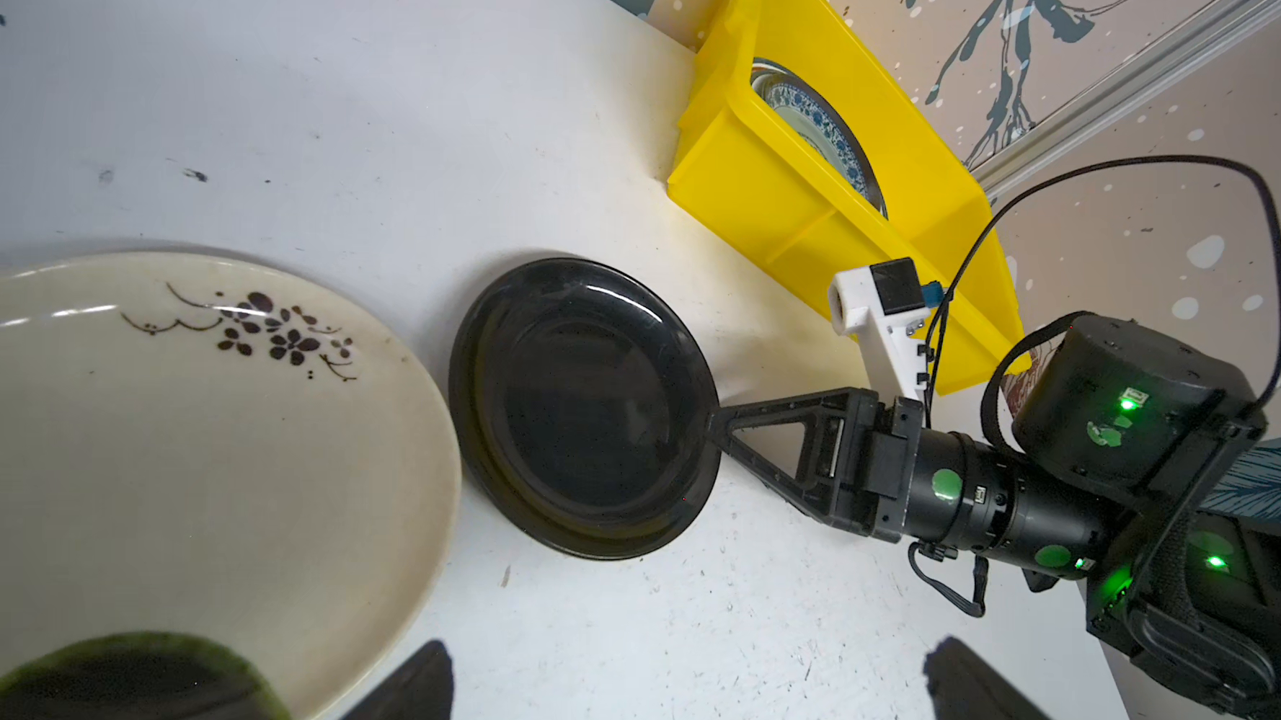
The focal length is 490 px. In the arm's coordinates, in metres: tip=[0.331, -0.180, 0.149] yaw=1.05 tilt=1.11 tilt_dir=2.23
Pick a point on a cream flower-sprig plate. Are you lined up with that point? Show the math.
Cream flower-sprig plate: at (225, 450)
Going straight down, the gripper lands at: (472, 672)
Offset right in the picture ≈ -0.095 m
Offset up in the picture ≈ 0.063 m
Picture right, in the arm's axes = (cos(yaw), sin(yaw)) = (cos(1.05), sin(1.05)) = (0.498, 0.867)
Picture up, in the arm's axes = (-sin(yaw), cos(yaw)) = (-0.867, 0.498)
Move = offset right × picture right + offset up × picture up = -0.095 × (0.498, 0.867) + 0.063 × (-0.867, 0.498) = (-0.102, -0.051) m
New position = tip + move = (0.331, -0.180) + (-0.102, -0.051) = (0.229, -0.231) m
Length of the move = √((-0.102)² + (-0.051)²) = 0.114 m
Lined up (within 0.02 m)? 0.114 ≥ 0.02, so no
